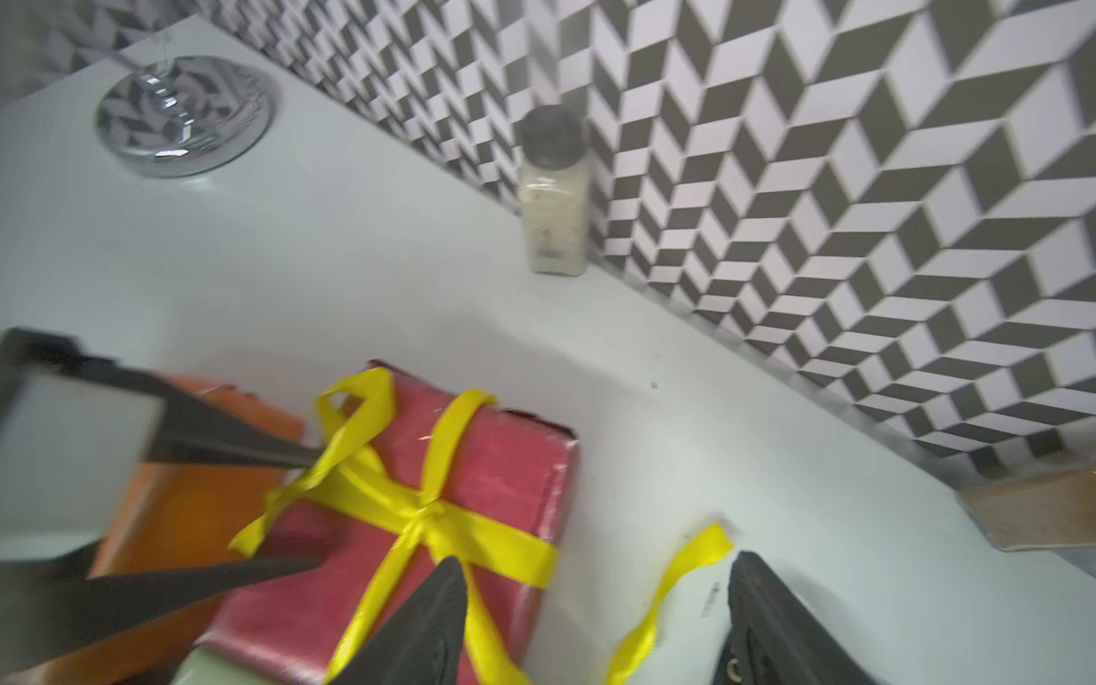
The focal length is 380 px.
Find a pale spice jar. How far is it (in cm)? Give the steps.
Position in the image: (553, 193)
Edge pixels: (519, 191), (588, 189)
Size in pixels = sqrt((588 - 519)^2 + (191 - 189)^2) = 69 px
True size ≈ 5.2 cm
Distance from the camera = focal length * true size / size in pixels = 380 * 5.2 / 69 = 28.6 cm
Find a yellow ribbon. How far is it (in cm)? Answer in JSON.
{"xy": [348, 483], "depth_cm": 20.3}
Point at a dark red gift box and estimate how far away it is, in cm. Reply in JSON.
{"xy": [279, 621], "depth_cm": 17.8}
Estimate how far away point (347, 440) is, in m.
0.208
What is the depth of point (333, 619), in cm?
18.0
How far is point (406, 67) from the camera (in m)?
0.362
